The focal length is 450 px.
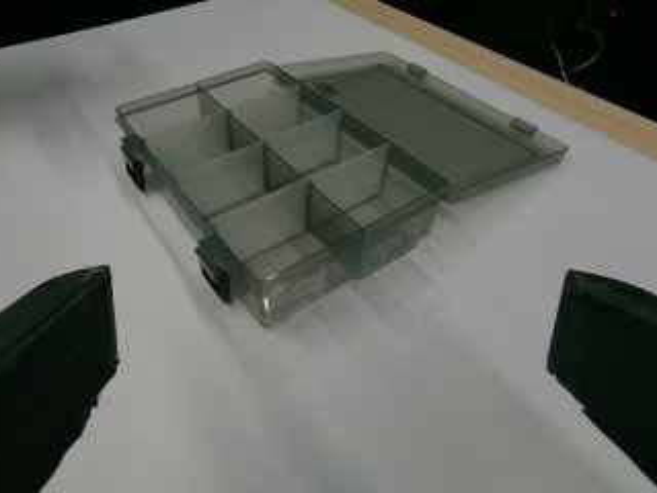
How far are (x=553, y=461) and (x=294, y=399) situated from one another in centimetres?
11.4

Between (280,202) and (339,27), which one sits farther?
(339,27)

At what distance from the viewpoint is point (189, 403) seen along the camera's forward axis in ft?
0.680

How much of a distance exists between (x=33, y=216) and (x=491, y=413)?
0.302 metres

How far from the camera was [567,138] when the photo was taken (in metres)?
0.374

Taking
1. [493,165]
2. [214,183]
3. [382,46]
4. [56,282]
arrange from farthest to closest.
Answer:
[382,46] → [493,165] → [214,183] → [56,282]

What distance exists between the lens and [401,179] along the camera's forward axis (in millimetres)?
294

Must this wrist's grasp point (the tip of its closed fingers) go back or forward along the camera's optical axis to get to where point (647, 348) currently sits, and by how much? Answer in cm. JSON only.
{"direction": "back", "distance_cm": 4.0}

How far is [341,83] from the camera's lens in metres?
0.403

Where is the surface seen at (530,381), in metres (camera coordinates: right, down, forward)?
(0.097, 0.065, 0.225)

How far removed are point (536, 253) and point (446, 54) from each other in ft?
0.998

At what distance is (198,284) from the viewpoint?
0.255 meters

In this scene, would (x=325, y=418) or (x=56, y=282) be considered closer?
(x=56, y=282)

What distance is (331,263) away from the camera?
0.229 m

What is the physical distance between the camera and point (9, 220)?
0.283 metres

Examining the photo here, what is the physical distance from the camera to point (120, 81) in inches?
16.50

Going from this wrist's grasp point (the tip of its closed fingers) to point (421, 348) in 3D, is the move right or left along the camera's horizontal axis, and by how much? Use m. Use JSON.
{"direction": "right", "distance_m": 0.049}

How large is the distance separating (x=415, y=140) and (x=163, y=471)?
28.3 cm

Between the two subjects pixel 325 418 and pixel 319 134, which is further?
pixel 319 134

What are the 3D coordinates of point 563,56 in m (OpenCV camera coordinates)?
(0.686, -0.559, 1.374)

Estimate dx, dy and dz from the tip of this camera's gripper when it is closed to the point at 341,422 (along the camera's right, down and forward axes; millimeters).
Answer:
(8, 74, 94)

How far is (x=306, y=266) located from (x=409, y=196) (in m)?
0.109

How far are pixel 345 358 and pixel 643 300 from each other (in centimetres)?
16.5

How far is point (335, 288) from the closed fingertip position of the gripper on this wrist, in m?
0.147

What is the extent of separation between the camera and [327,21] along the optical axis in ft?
1.718

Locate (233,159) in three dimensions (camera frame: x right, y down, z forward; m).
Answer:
(-0.060, -0.054, 0.273)

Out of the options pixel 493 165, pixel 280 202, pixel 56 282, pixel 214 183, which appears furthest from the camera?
pixel 493 165
